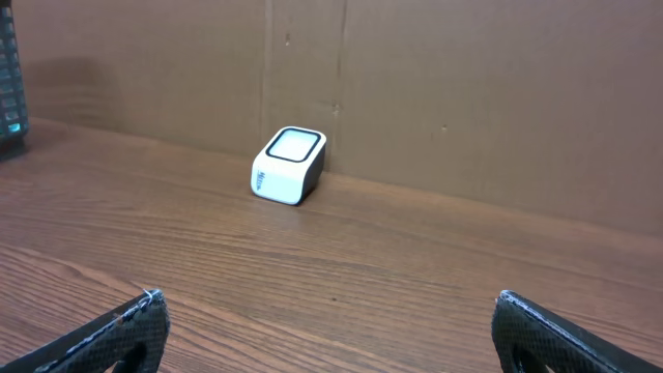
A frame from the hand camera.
depth reading for the brown cardboard wall @ [466, 94] (m) = 0.549
the point at [581, 283] vs the point at [538, 165] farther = point at [538, 165]
the point at [347, 325]/the scanner @ [288, 164] farther from lens = scanner @ [288, 164]
more distant: the point at [579, 102] or the point at [123, 288] = point at [579, 102]
